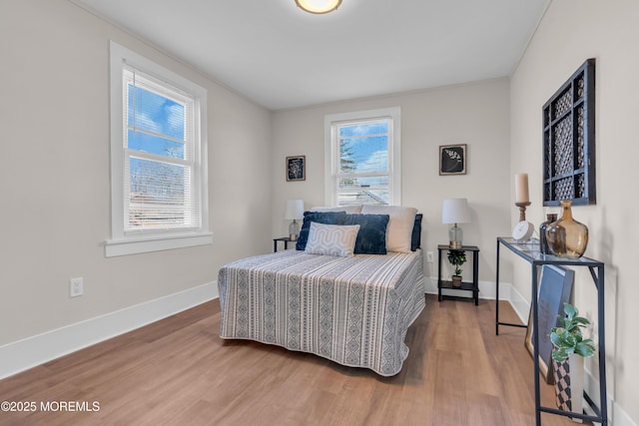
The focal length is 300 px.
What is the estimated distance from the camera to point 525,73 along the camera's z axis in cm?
281

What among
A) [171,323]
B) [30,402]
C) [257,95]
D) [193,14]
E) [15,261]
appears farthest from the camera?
[257,95]

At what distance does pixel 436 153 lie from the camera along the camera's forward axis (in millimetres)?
3729

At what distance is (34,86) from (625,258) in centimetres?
341

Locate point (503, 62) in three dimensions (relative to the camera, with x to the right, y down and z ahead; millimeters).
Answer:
(1869, -1530, 3086)

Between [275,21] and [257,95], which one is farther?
[257,95]

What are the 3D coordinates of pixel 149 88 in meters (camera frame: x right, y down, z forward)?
(-1.59, -1.16, 2.83)

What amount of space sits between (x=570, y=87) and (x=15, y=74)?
11.0ft

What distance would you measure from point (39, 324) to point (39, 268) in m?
0.37

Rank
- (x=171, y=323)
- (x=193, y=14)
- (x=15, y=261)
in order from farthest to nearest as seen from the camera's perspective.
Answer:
1. (x=171, y=323)
2. (x=193, y=14)
3. (x=15, y=261)

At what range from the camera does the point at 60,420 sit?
148 cm

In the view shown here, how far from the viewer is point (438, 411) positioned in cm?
153

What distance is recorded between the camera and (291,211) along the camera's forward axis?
4.13 meters

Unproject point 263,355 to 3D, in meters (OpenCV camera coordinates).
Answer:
(-0.40, 1.01, 2.15)

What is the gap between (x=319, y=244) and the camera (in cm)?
292

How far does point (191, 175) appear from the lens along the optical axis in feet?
10.7

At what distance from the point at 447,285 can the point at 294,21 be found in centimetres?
306

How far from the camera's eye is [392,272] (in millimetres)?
2150

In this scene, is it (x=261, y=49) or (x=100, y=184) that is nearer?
(x=100, y=184)

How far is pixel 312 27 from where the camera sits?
2477mm

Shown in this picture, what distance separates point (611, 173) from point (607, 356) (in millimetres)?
869

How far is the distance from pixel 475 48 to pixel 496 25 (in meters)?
0.35
